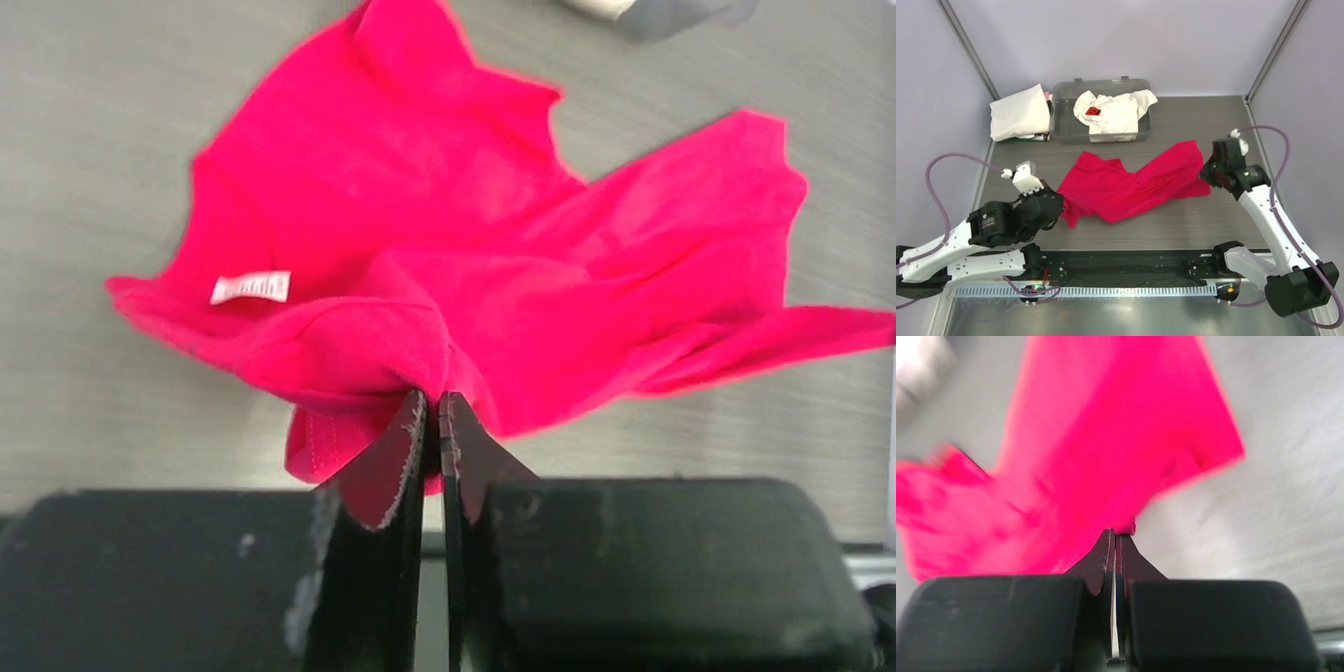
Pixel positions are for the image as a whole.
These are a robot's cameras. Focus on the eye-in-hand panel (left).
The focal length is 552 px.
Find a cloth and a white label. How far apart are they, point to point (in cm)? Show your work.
Cloth: at (462, 280), depth ≈ 40.1 cm
White label: at (251, 289), depth ≈ 33.1 cm
Offset across the image ≈ 13.0 cm
Depth offset = 40.1 − 33.1 = 7.0 cm
Straight-line distance = √(offset across the image² + depth offset²) = √(13.0² + 7.0²) = 14.8 cm
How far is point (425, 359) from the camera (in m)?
0.14
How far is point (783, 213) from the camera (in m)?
0.57
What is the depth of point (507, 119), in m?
0.43
